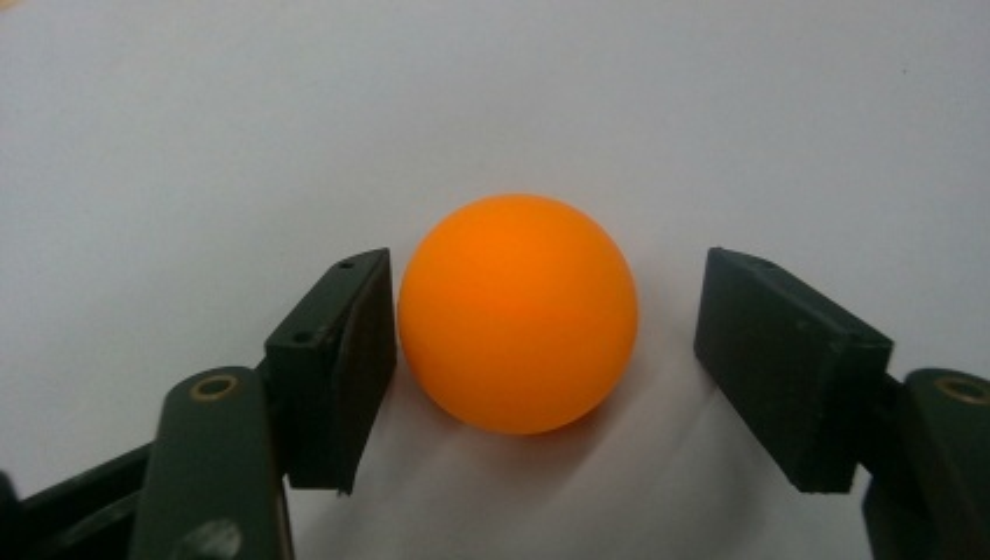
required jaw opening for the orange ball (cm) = 3.7
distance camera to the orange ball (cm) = 7.2
